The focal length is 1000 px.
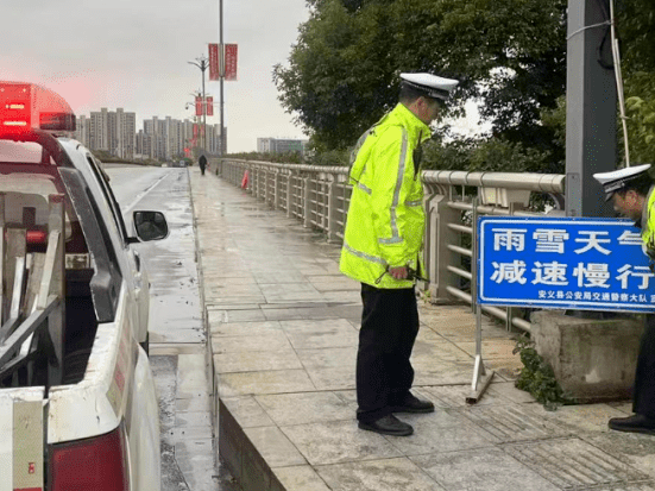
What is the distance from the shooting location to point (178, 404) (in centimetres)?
688

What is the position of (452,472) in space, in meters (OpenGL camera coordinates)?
(0.57, -1.04, -4.59)

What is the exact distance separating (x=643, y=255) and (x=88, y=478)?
4344 mm

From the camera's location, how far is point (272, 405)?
5740 mm

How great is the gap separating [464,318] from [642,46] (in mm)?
3141

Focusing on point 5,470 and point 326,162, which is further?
point 326,162

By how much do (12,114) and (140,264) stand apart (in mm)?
2673

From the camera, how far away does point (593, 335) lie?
5.73m

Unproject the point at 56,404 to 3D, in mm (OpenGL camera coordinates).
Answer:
(-517, -304, -1908)

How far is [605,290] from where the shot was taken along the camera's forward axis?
18.5 ft

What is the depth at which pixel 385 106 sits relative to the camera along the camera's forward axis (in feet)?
67.2

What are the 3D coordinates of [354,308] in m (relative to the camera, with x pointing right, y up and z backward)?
(0.26, -0.60, -9.50)

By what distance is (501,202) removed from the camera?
7729 mm

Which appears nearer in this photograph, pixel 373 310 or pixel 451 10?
pixel 373 310

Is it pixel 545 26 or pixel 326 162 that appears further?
pixel 326 162

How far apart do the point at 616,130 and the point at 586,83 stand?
378 millimetres

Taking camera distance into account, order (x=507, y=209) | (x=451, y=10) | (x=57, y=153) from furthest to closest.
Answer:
(x=451, y=10), (x=507, y=209), (x=57, y=153)

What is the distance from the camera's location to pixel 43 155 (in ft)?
14.4

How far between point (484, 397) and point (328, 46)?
1522 centimetres

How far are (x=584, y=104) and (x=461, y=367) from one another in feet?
6.37

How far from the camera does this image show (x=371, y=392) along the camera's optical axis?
522cm

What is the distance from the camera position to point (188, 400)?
23.1 feet

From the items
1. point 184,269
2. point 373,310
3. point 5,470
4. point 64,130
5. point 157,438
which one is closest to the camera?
point 5,470
